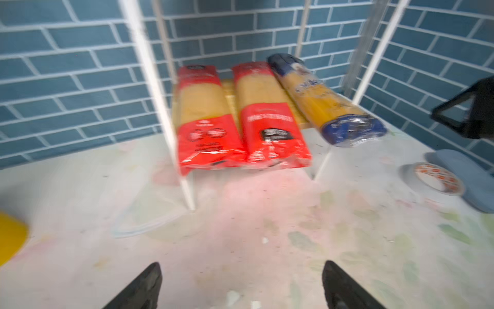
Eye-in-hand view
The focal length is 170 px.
Input: Estimate the distance from the fingertips to the wide PASTATIME bag @ x=210, y=142. Give it in m.
Output: 0.145
